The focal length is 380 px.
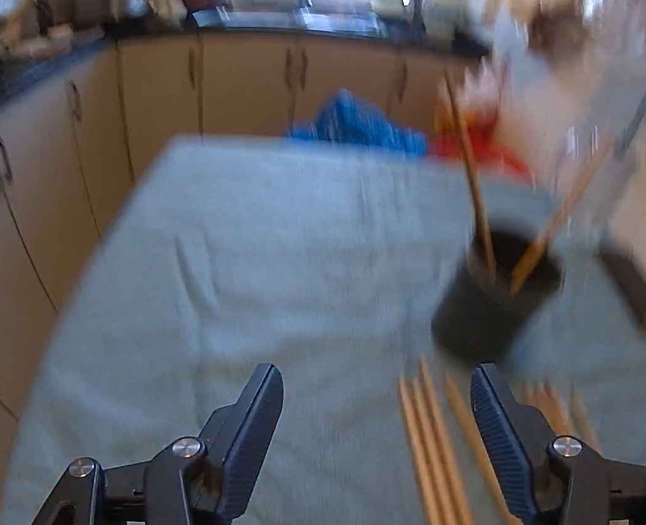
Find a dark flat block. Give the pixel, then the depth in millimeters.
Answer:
(640,293), 386 millimeters

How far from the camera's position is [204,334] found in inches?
11.87

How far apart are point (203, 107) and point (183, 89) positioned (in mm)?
113

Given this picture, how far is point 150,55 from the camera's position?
47.49 inches

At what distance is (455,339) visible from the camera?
28.8cm

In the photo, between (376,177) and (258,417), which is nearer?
(258,417)

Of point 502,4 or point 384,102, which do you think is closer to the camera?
point 502,4

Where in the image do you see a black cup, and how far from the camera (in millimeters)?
[496,300], 242 millimeters

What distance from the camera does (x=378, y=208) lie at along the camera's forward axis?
0.46 m

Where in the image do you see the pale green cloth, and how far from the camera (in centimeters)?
[269,256], 37.9 centimeters

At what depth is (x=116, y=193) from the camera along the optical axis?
1.44 metres

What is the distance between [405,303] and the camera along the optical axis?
0.35 m

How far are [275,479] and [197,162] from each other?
424mm

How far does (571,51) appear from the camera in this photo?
724 mm

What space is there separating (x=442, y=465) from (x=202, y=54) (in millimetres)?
1452

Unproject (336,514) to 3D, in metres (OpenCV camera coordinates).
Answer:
(0.003, 0.159, 0.205)

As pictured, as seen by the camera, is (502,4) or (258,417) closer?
(258,417)

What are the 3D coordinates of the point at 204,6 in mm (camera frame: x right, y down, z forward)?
(-562, -1113, 1354)

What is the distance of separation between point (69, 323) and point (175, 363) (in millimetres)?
117

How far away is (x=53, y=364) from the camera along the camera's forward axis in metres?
0.25
